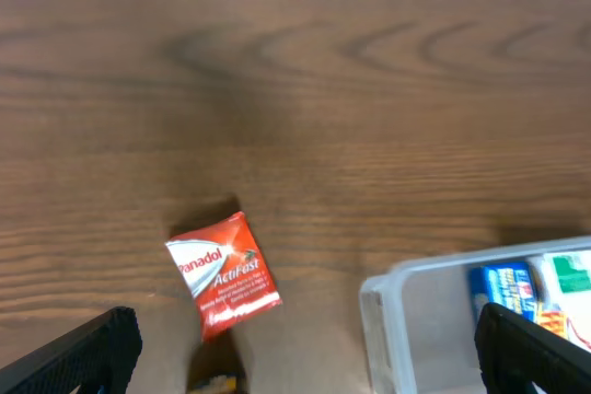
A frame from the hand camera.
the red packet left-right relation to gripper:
Left.
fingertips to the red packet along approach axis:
16.8 cm.
